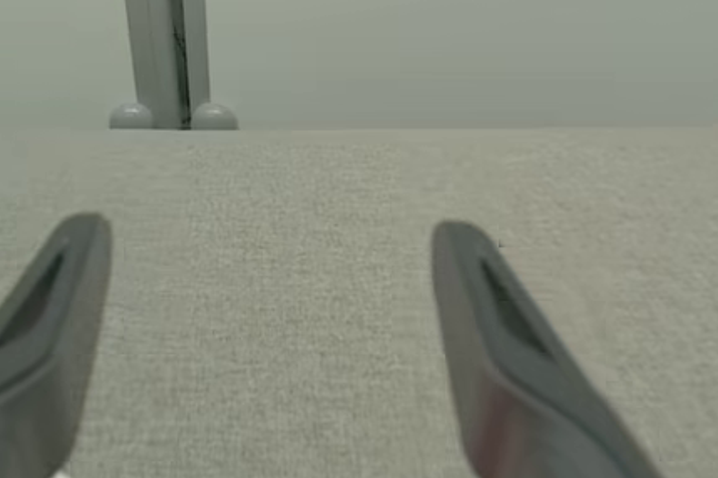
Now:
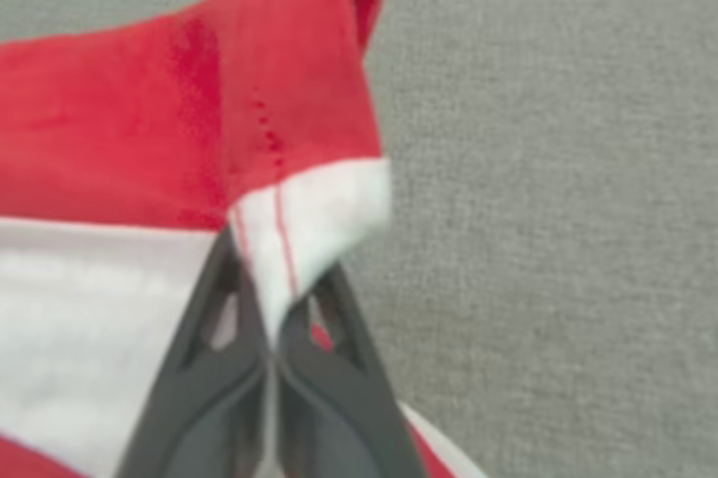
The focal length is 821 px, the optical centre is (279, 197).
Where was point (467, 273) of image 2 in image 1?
[109, 368]
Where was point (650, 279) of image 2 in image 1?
[247, 360]
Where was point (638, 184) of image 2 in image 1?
[250, 299]
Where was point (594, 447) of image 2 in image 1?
[188, 475]
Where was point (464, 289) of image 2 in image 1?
[104, 379]
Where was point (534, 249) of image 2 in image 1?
[164, 348]
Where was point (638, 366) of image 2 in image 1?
[229, 417]
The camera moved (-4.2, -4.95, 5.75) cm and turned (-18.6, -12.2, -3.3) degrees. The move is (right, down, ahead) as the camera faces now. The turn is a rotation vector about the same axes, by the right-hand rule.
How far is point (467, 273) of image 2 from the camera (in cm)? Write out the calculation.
Match in image 1: (109, 368)
Lens distortion: small
Corrected for the turn = (109, 368) rotated by (18.6, 12.2, 3.3) degrees = (287, 92)
Disparity in y = 92 - 273 = -181 px
Pixels from centre = 92 - 197 = -105 px
Depth = (focal length * move down - pixels from centre * move ahead) / disparity = (821 * (-4.95) - (-105) * 5.75) / (-181) = (-4063.95 - (-603.75)) / (-181) = -3460.2 / (-181) = 19.1 cm
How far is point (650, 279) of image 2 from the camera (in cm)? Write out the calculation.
Match in image 1: (247, 360)
Lens distortion: small
Corrected for the turn = (247, 360) rotated by (18.6, 12.2, 3.3) degrees = (423, 93)
Disparity in x = 423 - 650 = -227 px
Pixels from centre = 423 - 279 = 144 px
Depth = (focal length * move right - pixels from centre * move ahead) / disparity = (821 * (-4.2) - 144 * 5.75) / (-227) = (-3448.2 - 828) / (-227) = -4276.2 / (-227) = 18.8 cm
